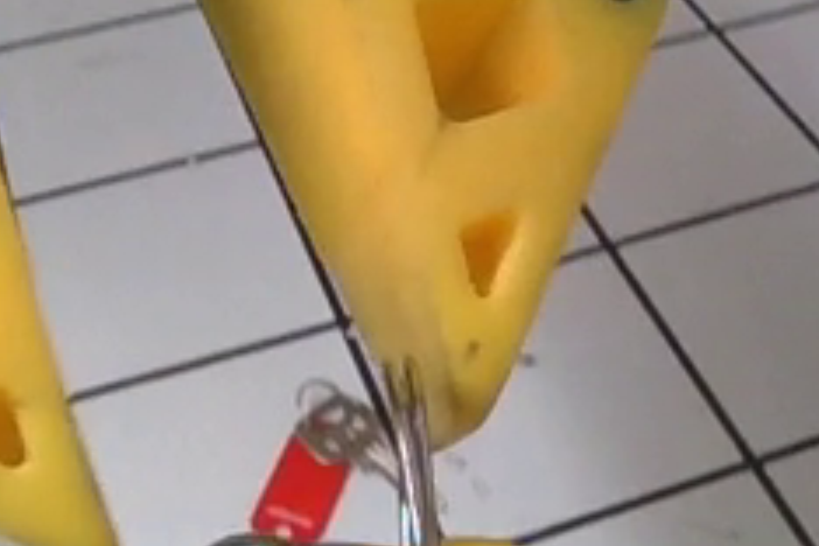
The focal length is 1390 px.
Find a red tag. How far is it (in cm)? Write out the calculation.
Position in the image: (302, 495)
Edges: (282, 536), (318, 460)
Span in the image = √((318 − 282)² + (536 − 460)²) = 84 px
Physical span ≈ 2.5 cm
Distance from the camera = focal length × physical span ÷ span in the image = 1390 × 2.5 ÷ 84 = 41.4 cm
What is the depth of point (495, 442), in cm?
43.3
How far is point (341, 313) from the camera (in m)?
0.475
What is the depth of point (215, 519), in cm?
41.3
